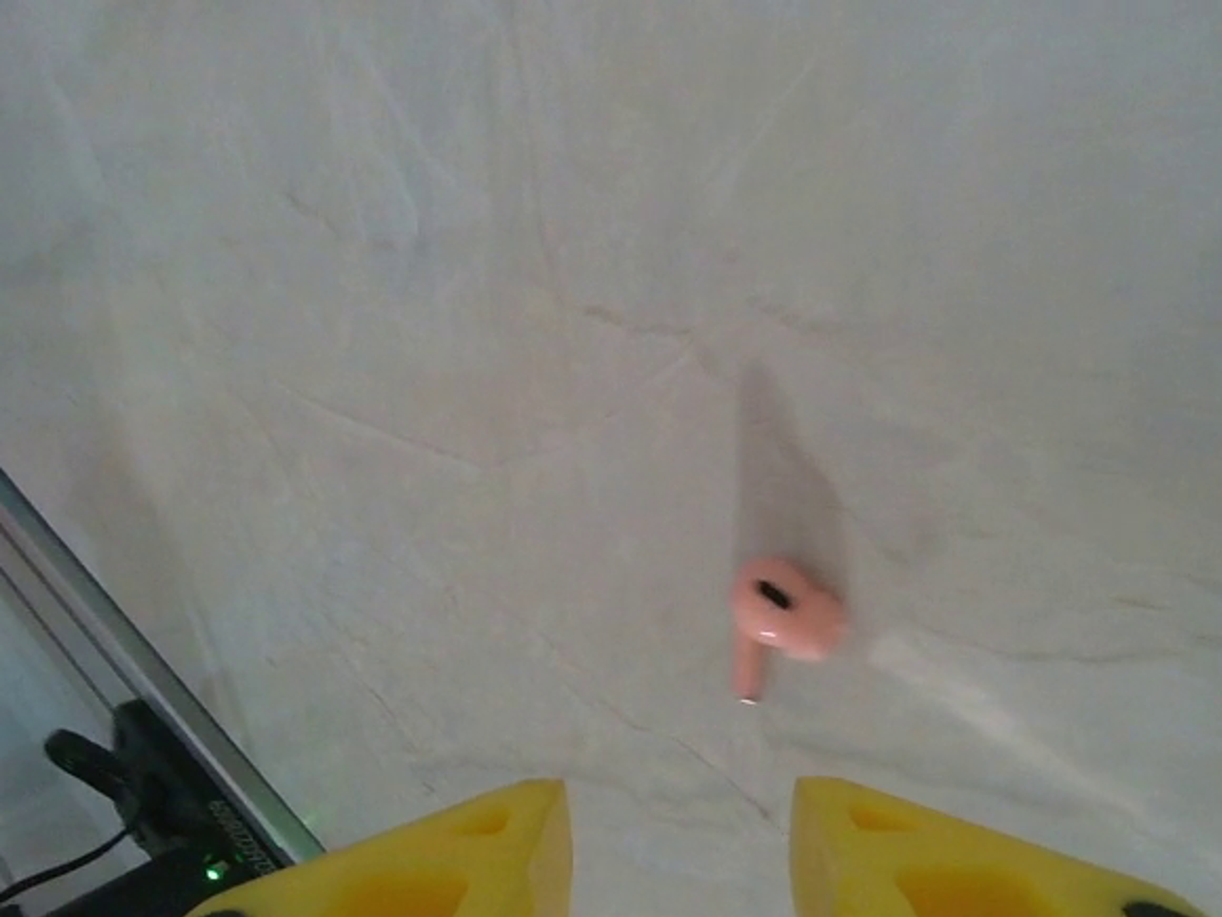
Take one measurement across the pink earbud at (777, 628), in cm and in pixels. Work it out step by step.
True size ≈ 2.1 cm
Edges: (736, 630), (846, 627)
Size in pixels = √((846 − 736)² + (630 − 627)²) = 110 px
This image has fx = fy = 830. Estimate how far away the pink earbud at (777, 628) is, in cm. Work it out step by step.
Distance = focal length × true size / size in pixels = 830 × 2.1 / 110 = 15.8 cm
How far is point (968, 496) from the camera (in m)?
0.141
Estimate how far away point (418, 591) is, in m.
0.234
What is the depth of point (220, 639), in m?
0.313
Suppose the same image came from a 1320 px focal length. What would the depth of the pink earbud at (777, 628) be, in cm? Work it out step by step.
Distance = focal length × true size / size in pixels = 1320 × 2.1 / 110 = 25.2 cm
